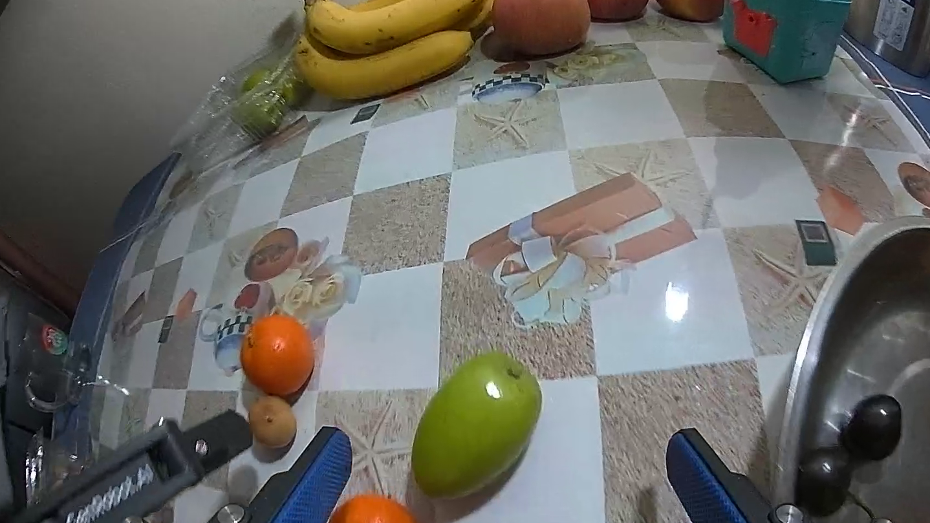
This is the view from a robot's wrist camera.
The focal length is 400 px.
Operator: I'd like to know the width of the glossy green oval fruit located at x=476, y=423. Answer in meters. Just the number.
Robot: 0.035
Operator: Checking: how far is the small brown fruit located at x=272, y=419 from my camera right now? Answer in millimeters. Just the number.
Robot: 158
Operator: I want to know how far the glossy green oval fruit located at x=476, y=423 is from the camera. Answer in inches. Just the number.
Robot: 4.8
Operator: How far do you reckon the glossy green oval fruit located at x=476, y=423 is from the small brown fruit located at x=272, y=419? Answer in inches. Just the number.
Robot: 4.2
